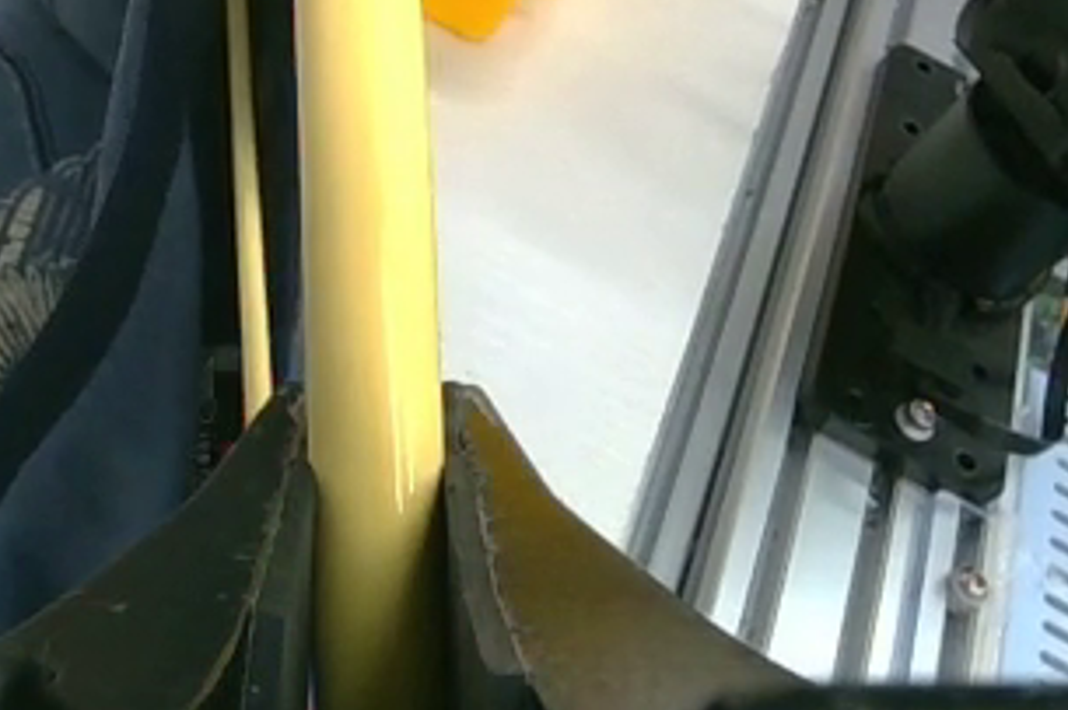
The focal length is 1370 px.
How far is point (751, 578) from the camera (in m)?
0.397
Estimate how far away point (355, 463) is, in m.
0.111
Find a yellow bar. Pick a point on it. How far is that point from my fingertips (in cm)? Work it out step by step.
Where the fingertips would meet: at (380, 423), depth ≈ 14.9 cm
Yellow bar: at (365, 120), depth ≈ 12.0 cm
Forward = object depth - fingertip depth = 12.0 - 14.9 = -2.9 cm
Right of the fingertips ≈ -0.1 cm
Down from the fingertips ≈ -3.0 cm
Straight-line distance = √(forward² + right² + down²) = √((-2.9)² + (-0.1)² + (-3.0)²) = 4.2 cm
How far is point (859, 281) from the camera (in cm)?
46.5
